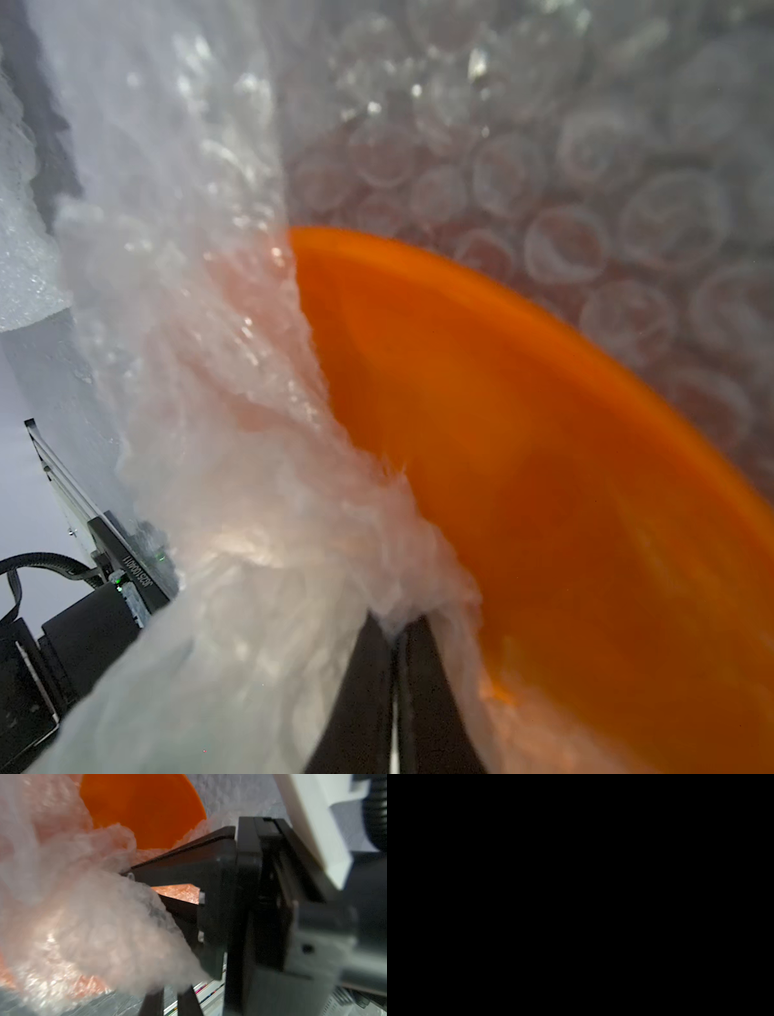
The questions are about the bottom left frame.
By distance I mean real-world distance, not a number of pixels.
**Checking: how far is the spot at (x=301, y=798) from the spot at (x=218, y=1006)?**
0.334 m

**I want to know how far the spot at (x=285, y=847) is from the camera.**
0.085 m

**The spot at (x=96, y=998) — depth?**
0.168 m

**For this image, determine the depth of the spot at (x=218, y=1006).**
0.339 m

